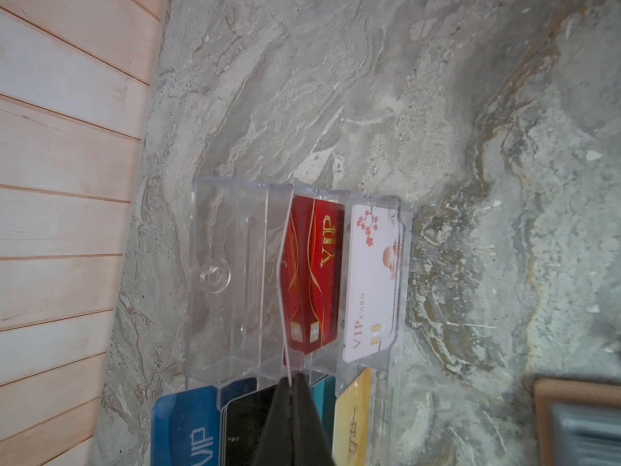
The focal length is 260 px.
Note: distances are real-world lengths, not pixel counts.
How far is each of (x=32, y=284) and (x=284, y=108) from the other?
1.080ft

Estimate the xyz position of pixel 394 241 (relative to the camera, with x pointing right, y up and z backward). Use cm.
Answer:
(5.4, -0.6, -17.6)

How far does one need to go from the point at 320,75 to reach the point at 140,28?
249 mm

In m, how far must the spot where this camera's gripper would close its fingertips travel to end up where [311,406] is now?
0.020

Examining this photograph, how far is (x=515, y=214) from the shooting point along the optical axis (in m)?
0.164

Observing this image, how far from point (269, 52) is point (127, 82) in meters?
0.197

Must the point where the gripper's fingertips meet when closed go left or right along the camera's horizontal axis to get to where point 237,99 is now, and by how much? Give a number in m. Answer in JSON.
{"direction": "left", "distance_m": 0.062}

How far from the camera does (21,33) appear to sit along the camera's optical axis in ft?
0.722

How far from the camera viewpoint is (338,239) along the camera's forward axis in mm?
166

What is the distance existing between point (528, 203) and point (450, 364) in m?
0.104

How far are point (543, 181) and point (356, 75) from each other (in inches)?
5.32

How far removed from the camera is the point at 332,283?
0.538 ft

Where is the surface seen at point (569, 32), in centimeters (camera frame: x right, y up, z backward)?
(14.0, 10.2, -15.7)

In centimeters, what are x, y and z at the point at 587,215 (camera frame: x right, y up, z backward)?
(14.8, 0.9, -15.3)

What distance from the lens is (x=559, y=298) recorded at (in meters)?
0.156

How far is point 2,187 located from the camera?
231 mm

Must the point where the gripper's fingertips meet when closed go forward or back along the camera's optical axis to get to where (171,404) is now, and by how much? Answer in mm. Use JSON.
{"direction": "forward", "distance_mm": 36}

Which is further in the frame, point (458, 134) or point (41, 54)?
point (41, 54)

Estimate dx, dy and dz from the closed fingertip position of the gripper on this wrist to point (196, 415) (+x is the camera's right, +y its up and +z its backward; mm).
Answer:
(-54, -39, -42)

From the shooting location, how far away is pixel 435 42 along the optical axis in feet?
0.594

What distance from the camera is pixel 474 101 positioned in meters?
0.173

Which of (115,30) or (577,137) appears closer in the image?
(577,137)

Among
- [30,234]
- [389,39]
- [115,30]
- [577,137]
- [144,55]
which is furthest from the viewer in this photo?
[144,55]

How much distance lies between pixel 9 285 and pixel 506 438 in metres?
0.451

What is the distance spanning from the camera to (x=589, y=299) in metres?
0.152

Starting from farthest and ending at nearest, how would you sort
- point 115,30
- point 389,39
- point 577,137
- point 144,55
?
point 144,55, point 115,30, point 389,39, point 577,137

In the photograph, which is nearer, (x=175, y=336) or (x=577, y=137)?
(x=577, y=137)
